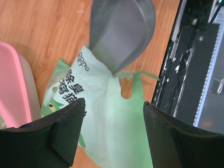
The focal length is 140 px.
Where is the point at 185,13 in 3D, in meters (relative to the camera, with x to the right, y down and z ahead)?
(0.207, -0.209, 0.394)

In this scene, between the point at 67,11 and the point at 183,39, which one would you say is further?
the point at 67,11

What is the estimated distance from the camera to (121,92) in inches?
15.90

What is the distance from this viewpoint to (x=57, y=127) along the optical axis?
0.080 metres

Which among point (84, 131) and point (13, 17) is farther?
point (13, 17)

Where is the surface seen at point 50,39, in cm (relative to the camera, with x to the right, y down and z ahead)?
(-21.1, -15.4, 45.0)

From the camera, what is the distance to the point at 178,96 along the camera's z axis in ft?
1.246

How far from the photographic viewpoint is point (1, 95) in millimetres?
307

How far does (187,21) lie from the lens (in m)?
0.390

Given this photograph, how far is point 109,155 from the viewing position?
0.647 ft

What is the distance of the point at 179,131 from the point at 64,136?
0.071 metres

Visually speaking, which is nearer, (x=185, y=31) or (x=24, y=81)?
(x=24, y=81)

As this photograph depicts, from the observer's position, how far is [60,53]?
441mm

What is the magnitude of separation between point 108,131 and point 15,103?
0.267 metres

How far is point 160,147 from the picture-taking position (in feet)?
0.301

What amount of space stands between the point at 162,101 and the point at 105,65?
0.236 m

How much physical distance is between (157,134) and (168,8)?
16.77 inches
